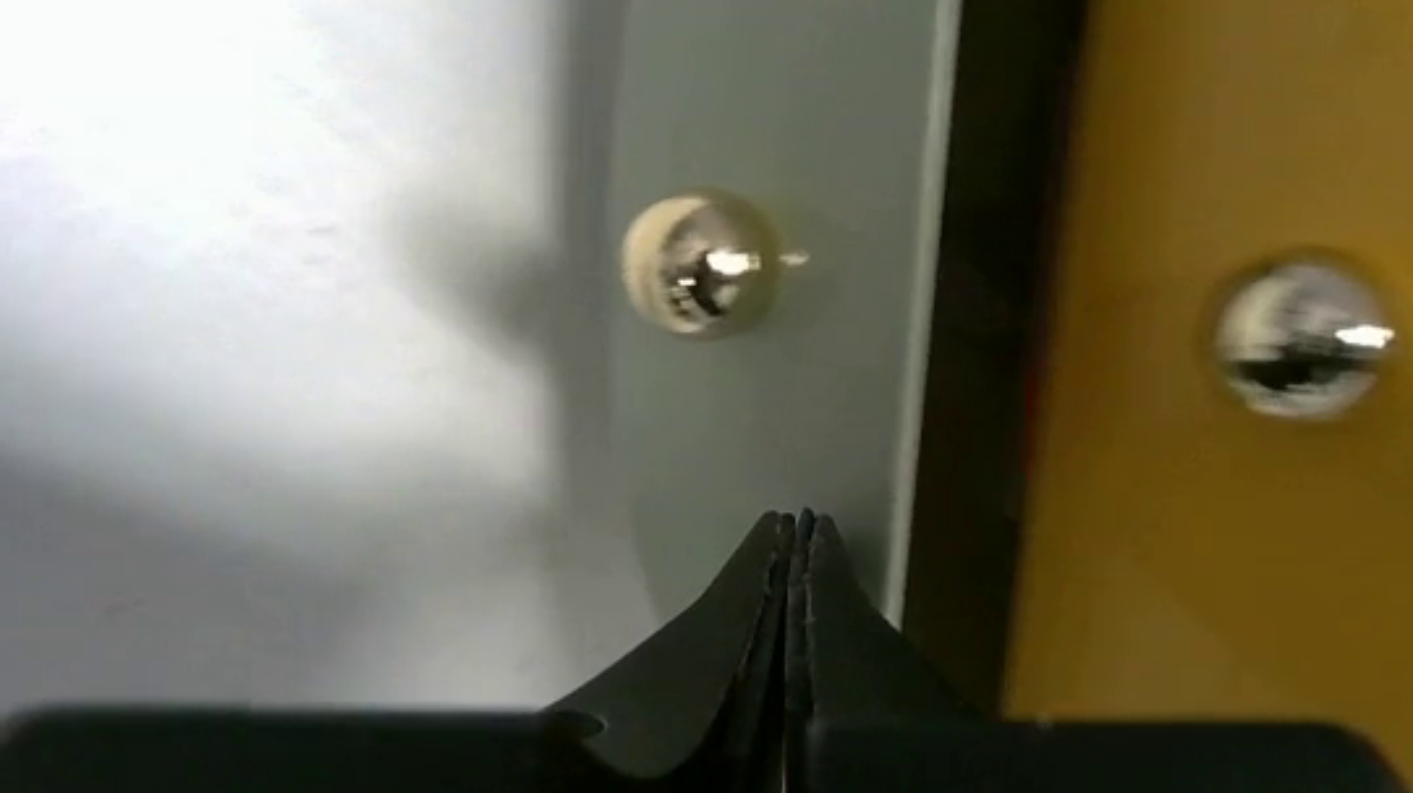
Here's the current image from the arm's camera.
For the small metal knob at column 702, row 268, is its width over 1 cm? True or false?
True.

